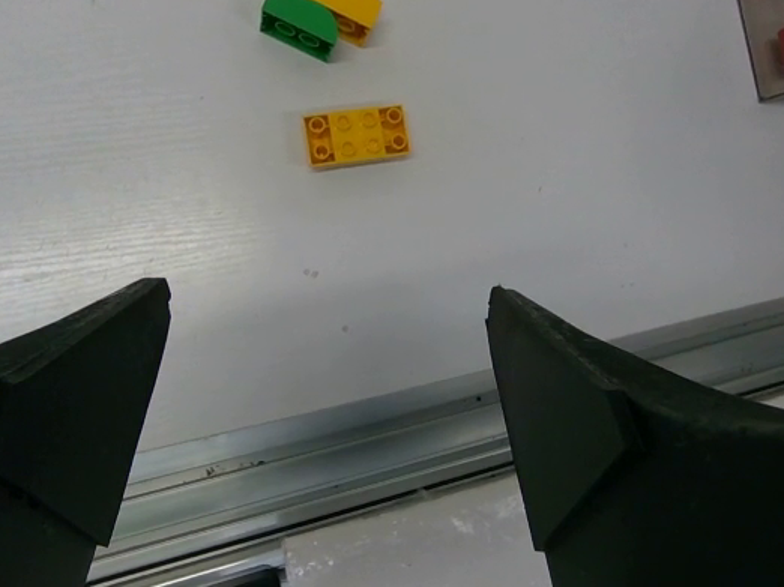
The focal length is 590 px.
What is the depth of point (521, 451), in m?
0.119
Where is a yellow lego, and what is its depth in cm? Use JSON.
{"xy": [356, 8], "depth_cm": 35.0}
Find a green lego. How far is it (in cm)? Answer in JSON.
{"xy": [296, 20], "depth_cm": 34.3}
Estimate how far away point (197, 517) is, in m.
0.348
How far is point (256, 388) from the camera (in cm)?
35.3
